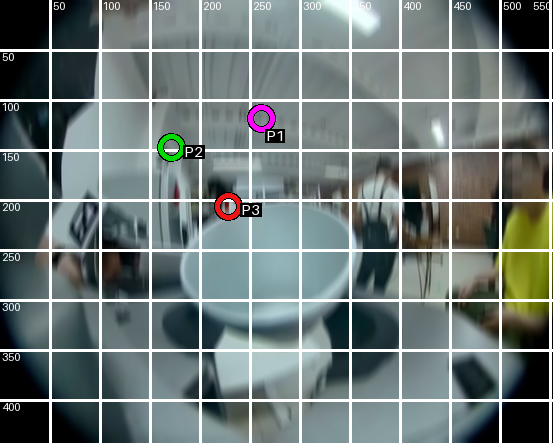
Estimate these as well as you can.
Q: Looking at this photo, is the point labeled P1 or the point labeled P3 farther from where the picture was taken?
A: The point labeled P1 is more distant.
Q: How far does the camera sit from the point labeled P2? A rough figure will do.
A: About 1.4 m from the camera.
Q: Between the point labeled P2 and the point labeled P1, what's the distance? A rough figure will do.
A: They're about 1.6 m apart.
